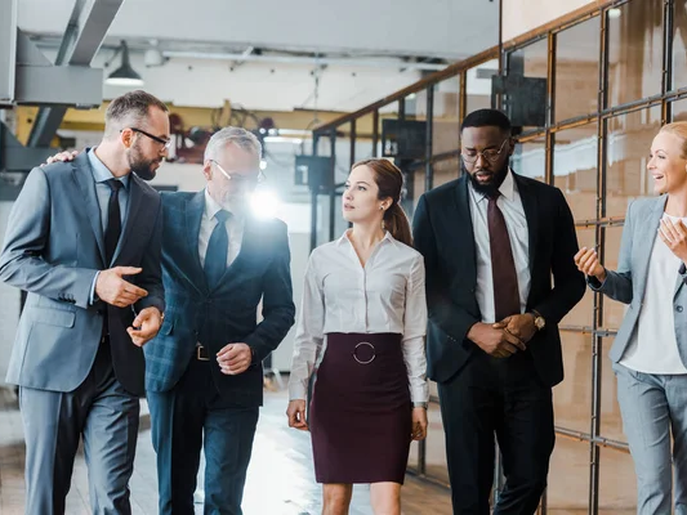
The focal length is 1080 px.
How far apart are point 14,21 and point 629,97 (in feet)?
10.9

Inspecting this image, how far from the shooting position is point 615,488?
4.62 m

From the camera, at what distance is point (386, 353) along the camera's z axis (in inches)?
132

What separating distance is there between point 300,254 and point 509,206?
1281 centimetres

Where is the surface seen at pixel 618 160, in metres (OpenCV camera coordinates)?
(1.19, -0.42, 4.63)

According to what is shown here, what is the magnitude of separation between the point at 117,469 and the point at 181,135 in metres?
11.3

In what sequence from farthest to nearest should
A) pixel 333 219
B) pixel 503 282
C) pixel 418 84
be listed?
pixel 333 219
pixel 418 84
pixel 503 282

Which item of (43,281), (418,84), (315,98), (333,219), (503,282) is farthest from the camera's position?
(315,98)

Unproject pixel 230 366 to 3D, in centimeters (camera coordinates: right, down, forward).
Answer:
(-35, 33, 328)

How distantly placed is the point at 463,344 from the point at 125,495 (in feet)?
3.78

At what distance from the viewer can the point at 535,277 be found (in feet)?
11.6

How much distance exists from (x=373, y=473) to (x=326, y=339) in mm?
444

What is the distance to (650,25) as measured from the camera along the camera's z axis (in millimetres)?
4394

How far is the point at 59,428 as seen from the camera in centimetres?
306

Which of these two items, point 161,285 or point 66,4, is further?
point 66,4

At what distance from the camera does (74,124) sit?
14.3 meters

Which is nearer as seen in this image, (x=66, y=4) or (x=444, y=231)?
(x=444, y=231)

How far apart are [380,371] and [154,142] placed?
0.99 metres

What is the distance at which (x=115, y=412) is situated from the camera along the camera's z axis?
10.2 feet

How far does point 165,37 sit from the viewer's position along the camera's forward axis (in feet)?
25.2

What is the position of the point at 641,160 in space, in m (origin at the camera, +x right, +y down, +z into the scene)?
(1.24, -0.40, 4.46)

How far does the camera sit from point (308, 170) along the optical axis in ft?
32.7

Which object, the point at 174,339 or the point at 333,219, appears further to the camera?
the point at 333,219
